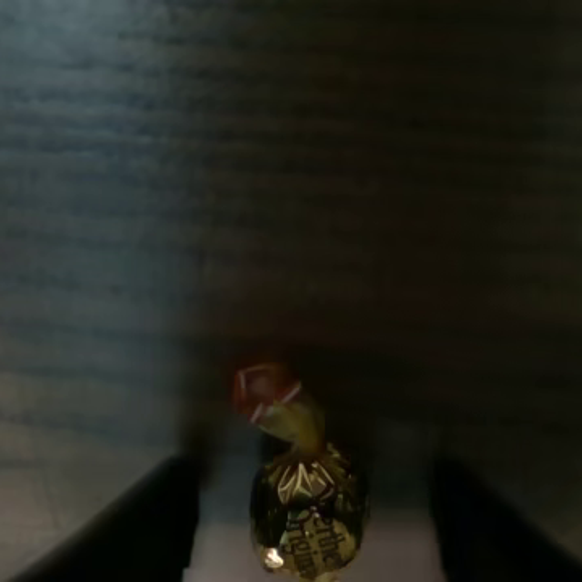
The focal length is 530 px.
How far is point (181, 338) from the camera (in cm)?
8.5
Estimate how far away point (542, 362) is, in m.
0.087
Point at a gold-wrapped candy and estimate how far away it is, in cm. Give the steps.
Pixel: (309, 506)
Opposite edges: (256, 478), (353, 464)
Span in the image = sqrt((353 - 256)^2 + (478 - 464)^2) = 98 px
Actual span ≈ 1.6 cm
Distance from the camera = focal length * actual span / span in the image = 530 * 1.6 / 98 = 8.7 cm
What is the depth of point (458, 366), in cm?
8.7
